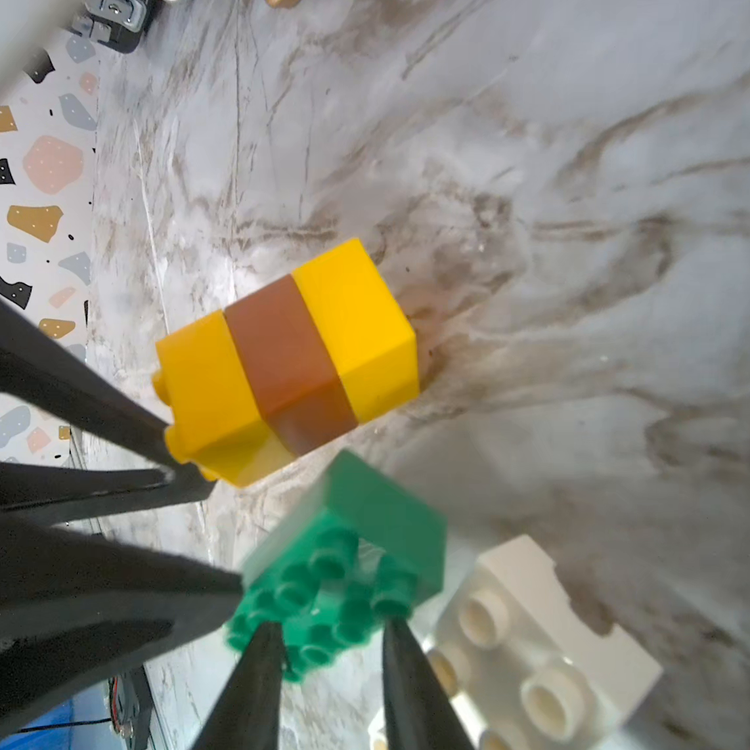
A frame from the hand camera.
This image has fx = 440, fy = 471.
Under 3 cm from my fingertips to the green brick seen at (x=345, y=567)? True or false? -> True.
